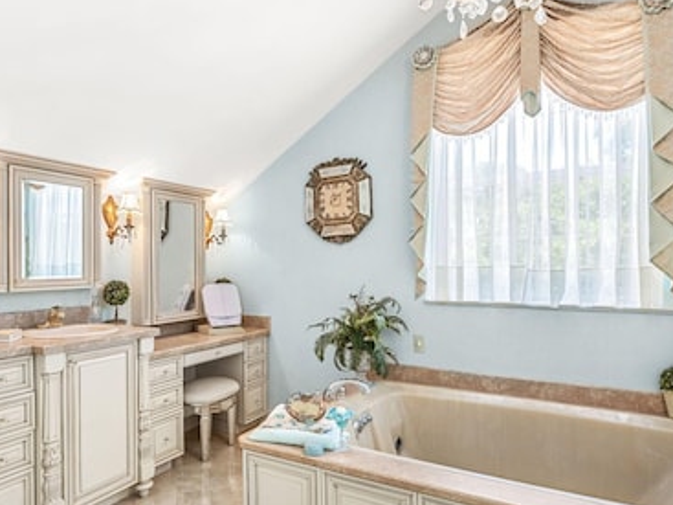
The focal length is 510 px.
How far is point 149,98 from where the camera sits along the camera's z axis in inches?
110

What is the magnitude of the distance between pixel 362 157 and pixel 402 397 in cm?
169

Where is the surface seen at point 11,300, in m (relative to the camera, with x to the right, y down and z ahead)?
(-1.83, 0.27, 2.64)

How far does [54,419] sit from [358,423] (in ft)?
4.99

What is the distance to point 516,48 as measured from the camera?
3.18 m

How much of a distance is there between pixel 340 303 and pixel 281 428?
4.99 ft

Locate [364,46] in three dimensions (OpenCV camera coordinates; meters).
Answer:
(0.15, -1.32, 3.43)

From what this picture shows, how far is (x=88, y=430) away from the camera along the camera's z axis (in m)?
2.44

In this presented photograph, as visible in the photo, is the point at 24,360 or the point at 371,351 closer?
the point at 24,360

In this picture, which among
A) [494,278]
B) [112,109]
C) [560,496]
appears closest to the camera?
[560,496]

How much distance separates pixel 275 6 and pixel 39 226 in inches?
70.2

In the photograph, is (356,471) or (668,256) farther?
(668,256)

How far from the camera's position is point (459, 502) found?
1875 millimetres

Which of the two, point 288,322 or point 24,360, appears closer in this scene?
point 24,360

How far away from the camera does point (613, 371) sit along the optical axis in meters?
2.97

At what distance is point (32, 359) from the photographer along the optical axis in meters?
2.22

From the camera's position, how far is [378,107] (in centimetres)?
369

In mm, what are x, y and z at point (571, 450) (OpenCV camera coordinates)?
(1208, 1048, 2798)

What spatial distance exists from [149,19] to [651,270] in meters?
2.81

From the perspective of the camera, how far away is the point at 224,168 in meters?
3.83

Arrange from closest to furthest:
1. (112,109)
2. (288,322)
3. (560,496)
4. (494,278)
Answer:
(560,496) → (112,109) → (494,278) → (288,322)

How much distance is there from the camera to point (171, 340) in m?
3.44

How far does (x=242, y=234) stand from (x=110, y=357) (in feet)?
5.82
